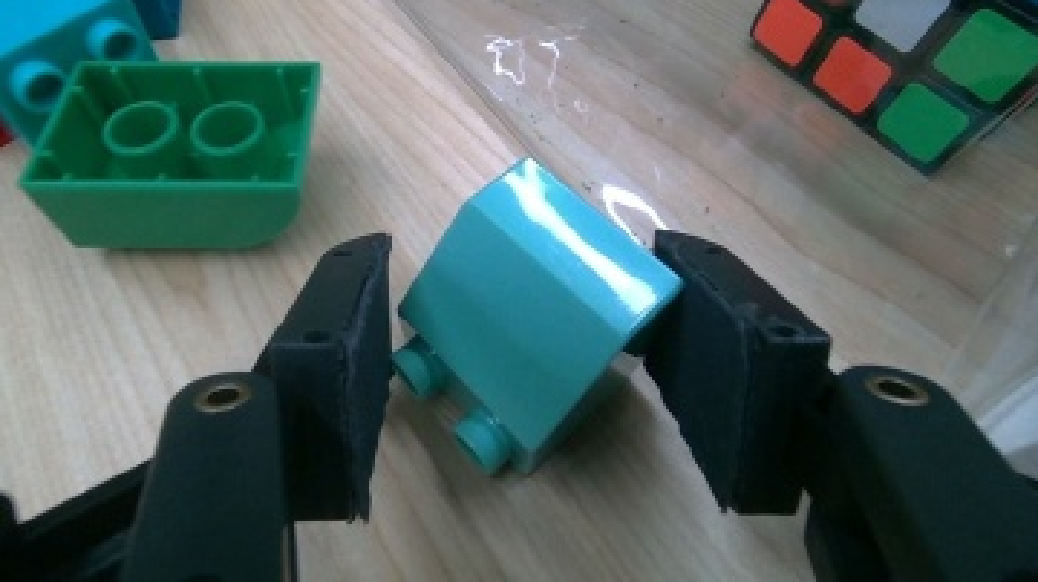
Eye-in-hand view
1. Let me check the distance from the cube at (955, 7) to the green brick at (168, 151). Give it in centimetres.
approx 15.3 centimetres
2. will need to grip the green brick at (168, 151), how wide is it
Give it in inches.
1.4 inches, roughly.
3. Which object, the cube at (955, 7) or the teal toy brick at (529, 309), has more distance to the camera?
The cube is further.
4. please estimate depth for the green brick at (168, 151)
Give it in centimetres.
Approximately 11.5 centimetres.
